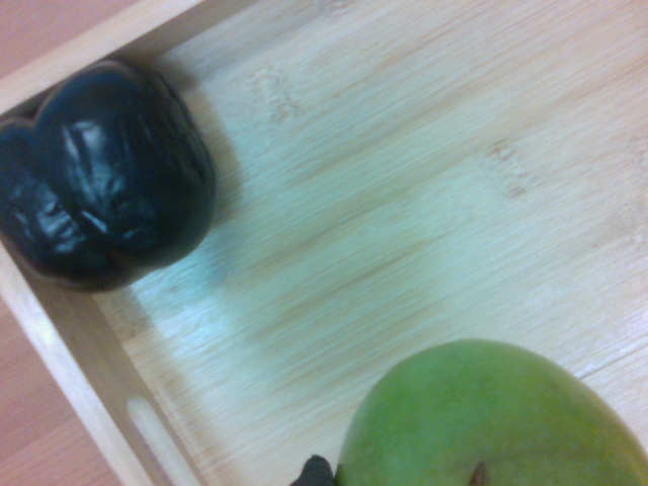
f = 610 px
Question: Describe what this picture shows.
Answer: A wrinkled, glossy black object resembling a bell pepper sits in the corner of a light wooden tray, with a smooth green fruit partly in view at the bottom.

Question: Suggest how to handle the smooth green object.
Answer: Grip it gently around its sides to avoid bruising

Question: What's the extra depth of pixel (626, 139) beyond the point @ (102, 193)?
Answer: approximately 0.052 m

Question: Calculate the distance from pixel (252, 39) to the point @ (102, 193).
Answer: approximately 0.075 m

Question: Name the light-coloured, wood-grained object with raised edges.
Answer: A wooden tray

